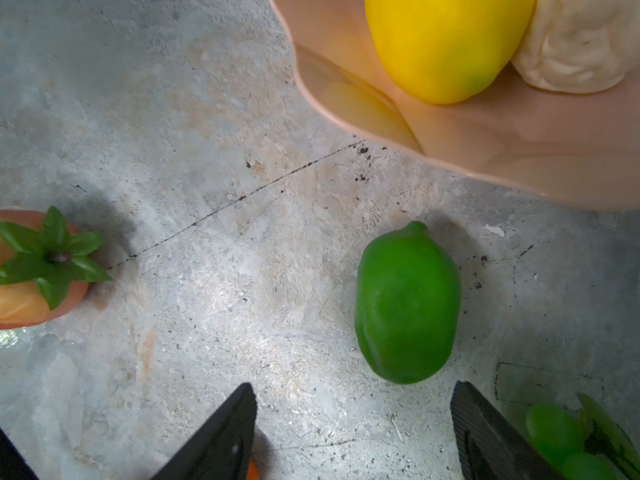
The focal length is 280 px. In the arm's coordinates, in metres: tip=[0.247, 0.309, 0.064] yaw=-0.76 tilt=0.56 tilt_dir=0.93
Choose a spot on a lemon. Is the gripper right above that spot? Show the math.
Lemon: pixel (446, 45)
Spot straight below the gripper: (357, 346)
Gap right in the image ~ 0.034 m
Gap up in the image ~ 0.115 m
Image right, in the arm's axes = (cos(yaw), sin(yaw)) = (cos(-0.76), sin(-0.76)) = (0.725, -0.689)
Image up, in the arm's axes = (-sin(yaw), cos(yaw)) = (0.689, 0.725)
Move = gap right * image right + gap up * image up = 0.034 * (0.725, -0.689) + 0.115 * (0.689, 0.725) = (0.104, 0.060) m
Target = tip + move = (0.247, 0.309) + (0.104, 0.060) = (0.351, 0.369) m
Distance to move = sqrt(0.104**2 + 0.060**2) = 0.120 m
Lined up (within 0.02 m)? 0.120 >= 0.02, so no
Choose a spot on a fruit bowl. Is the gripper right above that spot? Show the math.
Fruit bowl: pixel (593, 151)
Spot straight below the gripper: (357, 346)
Gap right in the image ~ 0.096 m
Gap up in the image ~ 0.085 m
Image right, in the arm's axes = (cos(yaw), sin(yaw)) = (cos(-0.76), sin(-0.76)) = (0.725, -0.689)
Image up, in the arm's axes = (-sin(yaw), cos(yaw)) = (0.689, 0.725)
Move = gap right * image right + gap up * image up = 0.096 * (0.725, -0.689) + 0.085 * (0.689, 0.725) = (0.128, -0.005) m
Target = tip + move = (0.247, 0.309) + (0.128, -0.005) = (0.375, 0.304) m
Distance to move = sqrt(0.128**2 + (-0.005)**2) = 0.128 m
Lined up (within 0.02 m)? 0.128 >= 0.02, so no
